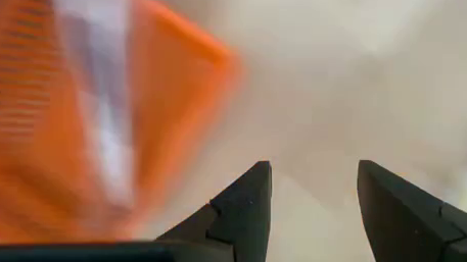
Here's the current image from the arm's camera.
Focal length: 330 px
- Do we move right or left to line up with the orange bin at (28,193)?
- left
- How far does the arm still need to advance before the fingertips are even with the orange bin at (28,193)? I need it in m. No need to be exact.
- approximately 0.07 m
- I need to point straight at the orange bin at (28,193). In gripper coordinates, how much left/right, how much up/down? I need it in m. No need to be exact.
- left 0.16 m, down 0.06 m
